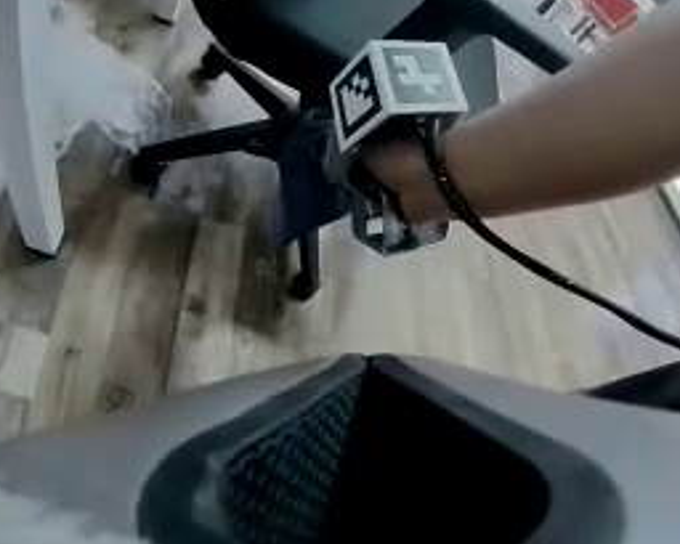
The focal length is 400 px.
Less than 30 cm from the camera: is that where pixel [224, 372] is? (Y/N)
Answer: N
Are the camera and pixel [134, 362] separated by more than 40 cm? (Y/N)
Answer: Y
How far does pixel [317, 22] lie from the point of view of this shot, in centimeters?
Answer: 43.8 cm
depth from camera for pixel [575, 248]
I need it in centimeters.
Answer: 139.9 cm
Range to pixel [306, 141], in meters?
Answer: 0.419 m
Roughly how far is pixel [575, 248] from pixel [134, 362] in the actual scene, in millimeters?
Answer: 1457 mm
